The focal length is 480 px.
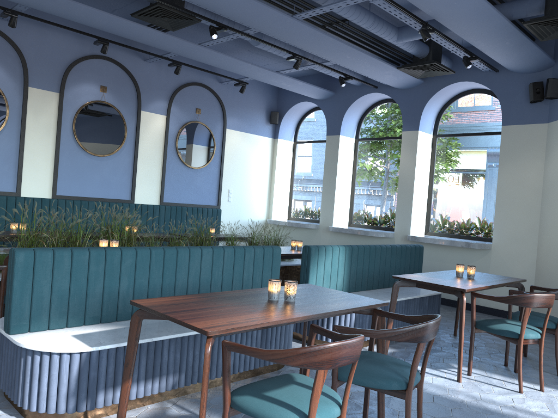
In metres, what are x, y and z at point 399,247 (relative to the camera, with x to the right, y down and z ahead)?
(1.43, 0.46, 5.75)

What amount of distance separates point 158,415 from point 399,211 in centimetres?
583

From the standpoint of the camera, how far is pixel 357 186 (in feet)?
30.1

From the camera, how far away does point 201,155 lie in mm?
8803

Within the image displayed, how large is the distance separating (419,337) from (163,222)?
640 cm

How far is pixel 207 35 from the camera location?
7623 mm

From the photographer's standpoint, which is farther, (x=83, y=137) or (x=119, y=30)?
(x=83, y=137)

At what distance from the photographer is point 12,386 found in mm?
2779

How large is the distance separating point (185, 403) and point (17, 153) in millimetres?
5052

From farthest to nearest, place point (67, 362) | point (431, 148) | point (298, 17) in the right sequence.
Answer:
point (431, 148)
point (298, 17)
point (67, 362)

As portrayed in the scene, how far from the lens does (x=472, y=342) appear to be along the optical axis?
4093 mm

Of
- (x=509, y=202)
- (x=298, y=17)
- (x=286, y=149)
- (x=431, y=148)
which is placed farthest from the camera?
(x=286, y=149)

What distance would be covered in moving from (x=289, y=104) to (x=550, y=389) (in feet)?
23.6

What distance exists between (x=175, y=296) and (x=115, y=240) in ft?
6.44

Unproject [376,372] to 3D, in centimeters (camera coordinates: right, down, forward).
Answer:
(52, 87, 258)

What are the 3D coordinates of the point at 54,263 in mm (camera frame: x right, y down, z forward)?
(-1367, 334, 2945)

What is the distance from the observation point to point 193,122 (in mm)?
8614

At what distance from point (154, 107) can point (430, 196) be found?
4.85 m

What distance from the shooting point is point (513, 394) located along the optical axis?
374cm

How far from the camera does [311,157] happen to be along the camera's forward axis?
32.8 feet

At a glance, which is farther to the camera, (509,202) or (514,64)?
(509,202)

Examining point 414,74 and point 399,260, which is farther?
point 414,74

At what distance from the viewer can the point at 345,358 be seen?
6.58ft
